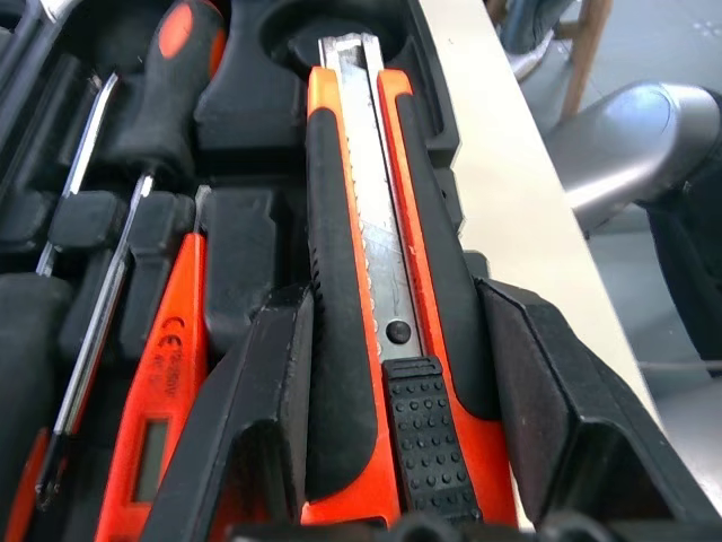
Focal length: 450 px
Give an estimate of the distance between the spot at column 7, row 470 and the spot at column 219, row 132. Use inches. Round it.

approximately 4 inches

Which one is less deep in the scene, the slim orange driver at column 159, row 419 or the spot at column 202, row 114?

the slim orange driver at column 159, row 419

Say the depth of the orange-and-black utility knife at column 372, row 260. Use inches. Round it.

approximately 4 inches

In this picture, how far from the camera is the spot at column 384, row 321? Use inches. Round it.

approximately 4 inches

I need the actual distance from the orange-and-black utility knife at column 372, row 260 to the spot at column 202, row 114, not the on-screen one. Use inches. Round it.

approximately 3 inches

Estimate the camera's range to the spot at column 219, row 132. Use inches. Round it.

approximately 6 inches

